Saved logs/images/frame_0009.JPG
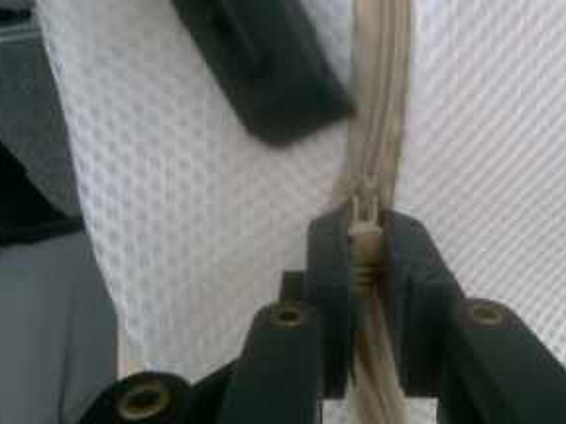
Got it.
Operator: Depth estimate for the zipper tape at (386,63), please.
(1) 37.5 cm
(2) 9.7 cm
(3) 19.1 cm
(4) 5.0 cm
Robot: 2
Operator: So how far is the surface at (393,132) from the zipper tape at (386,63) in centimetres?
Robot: 1.6 cm.
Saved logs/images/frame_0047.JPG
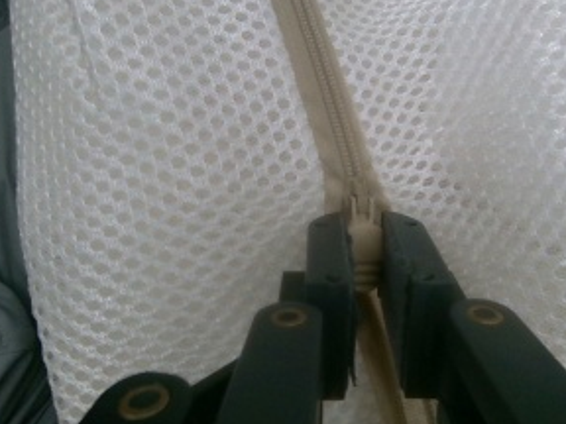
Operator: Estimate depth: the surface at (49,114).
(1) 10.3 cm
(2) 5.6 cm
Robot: 1
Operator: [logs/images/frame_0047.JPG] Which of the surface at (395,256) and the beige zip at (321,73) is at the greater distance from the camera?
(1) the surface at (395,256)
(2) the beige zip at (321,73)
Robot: 2
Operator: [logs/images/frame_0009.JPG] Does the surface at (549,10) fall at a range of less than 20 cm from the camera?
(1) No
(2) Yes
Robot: 2
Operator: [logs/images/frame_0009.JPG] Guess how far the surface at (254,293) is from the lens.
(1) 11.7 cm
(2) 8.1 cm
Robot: 1
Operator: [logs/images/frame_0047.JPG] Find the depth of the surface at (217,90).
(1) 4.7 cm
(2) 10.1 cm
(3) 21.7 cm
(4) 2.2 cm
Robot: 2
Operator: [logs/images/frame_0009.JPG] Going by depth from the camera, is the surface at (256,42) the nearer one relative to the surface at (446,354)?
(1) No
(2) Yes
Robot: 1
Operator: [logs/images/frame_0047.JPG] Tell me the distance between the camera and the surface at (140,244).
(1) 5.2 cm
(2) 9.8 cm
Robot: 2
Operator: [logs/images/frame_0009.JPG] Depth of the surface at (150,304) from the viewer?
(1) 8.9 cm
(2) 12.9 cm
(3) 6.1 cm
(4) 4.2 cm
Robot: 2
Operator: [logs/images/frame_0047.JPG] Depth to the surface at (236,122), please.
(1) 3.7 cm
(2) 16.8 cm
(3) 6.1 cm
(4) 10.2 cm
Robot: 4
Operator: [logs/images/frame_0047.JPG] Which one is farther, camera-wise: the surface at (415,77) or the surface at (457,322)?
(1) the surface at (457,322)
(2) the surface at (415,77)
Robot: 2
